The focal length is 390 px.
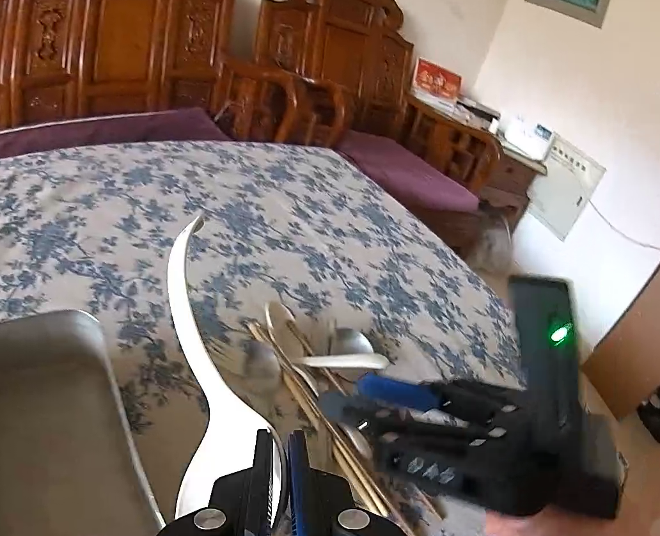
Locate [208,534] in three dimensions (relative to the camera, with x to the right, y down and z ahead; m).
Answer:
(-0.024, 0.054, 0.064)

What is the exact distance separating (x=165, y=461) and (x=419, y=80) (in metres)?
1.82

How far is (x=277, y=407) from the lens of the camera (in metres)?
0.28

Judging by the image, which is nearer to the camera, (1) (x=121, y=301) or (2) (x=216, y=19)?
(1) (x=121, y=301)

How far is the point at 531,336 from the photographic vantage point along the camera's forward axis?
151mm

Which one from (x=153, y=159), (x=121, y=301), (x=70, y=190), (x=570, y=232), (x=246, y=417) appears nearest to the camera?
(x=246, y=417)

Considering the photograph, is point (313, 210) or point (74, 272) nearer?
point (74, 272)

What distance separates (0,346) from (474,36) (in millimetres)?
2216

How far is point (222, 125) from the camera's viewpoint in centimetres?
113.3

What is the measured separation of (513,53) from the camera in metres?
1.69

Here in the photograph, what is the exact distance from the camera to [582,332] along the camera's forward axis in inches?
61.24

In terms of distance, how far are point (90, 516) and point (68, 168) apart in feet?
1.65

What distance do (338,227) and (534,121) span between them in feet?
5.48

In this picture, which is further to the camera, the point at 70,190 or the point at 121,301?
the point at 70,190

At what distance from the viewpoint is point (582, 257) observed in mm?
1554

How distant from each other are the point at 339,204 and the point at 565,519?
1.745 feet

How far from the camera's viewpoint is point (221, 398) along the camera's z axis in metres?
0.14

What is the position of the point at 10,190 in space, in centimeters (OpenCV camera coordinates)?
(-42.0, -13.1, 39.8)

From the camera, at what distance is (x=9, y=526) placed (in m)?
0.13

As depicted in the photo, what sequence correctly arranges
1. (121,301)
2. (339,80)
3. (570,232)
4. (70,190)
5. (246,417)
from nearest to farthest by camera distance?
(246,417)
(121,301)
(70,190)
(339,80)
(570,232)

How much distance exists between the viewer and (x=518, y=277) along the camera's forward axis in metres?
0.15

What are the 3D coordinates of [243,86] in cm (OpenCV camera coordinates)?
(-22.7, -53.4, 103.6)

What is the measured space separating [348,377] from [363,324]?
78 millimetres
